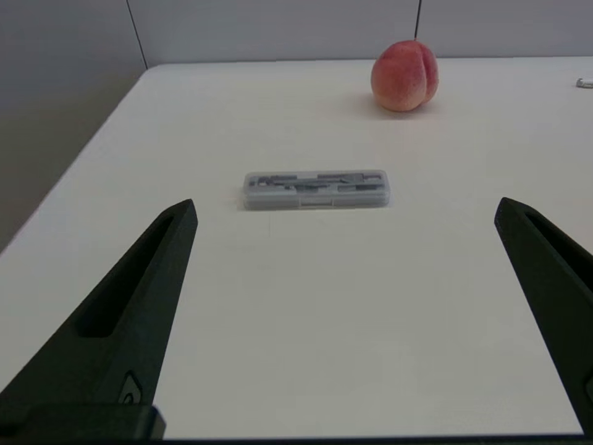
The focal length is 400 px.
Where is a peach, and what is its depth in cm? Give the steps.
Location: (404, 76)
Opposite edges: (400, 41), (408, 110)
Size in pixels = √((408 - 400)² + (110 - 41)²) = 69 px
True size ≈ 7.3 cm
Distance = focal length × true size / size in pixels = 400 × 7.3 / 69 = 42.3 cm
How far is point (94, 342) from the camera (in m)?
0.071
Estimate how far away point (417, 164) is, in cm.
39.0
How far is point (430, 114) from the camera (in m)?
0.466
